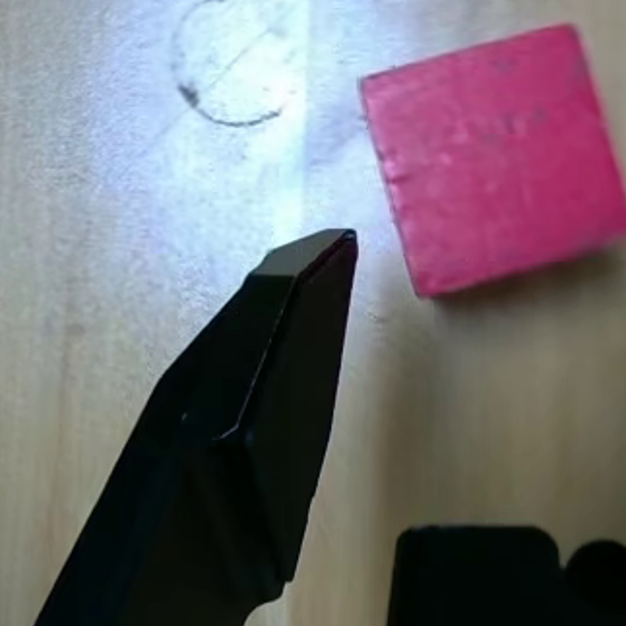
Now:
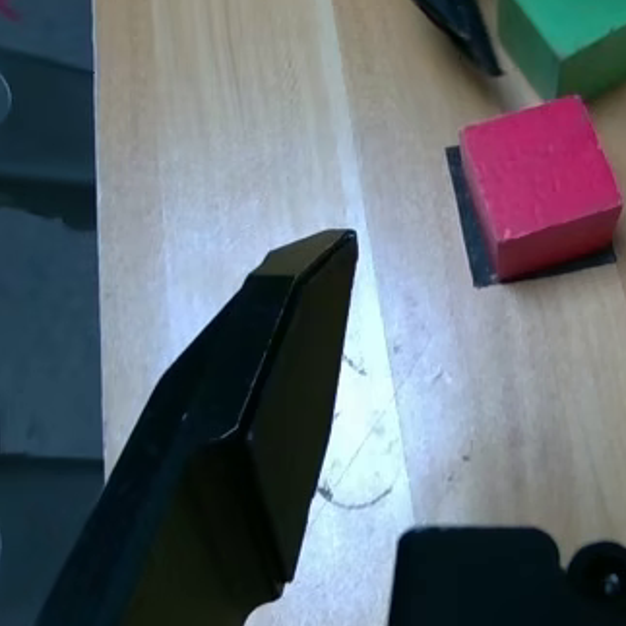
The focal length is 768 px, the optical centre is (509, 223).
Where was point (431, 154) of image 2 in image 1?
out of view
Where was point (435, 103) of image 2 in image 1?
out of view
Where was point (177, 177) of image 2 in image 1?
out of view
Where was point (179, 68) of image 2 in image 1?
out of view
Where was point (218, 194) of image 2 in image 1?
out of view
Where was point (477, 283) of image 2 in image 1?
out of view
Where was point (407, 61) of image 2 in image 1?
out of view
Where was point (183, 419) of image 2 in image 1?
on the gripper
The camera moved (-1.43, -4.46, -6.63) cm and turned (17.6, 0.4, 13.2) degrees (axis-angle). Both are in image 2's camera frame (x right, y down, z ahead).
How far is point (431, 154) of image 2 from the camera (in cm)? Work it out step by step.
Match in image 1: out of view, so can't triangulate
Depth by eye ≈ 28.1 cm
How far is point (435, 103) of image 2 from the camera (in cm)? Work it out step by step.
Match in image 1: out of view, so can't triangulate
Depth by eye ≈ 28.8 cm
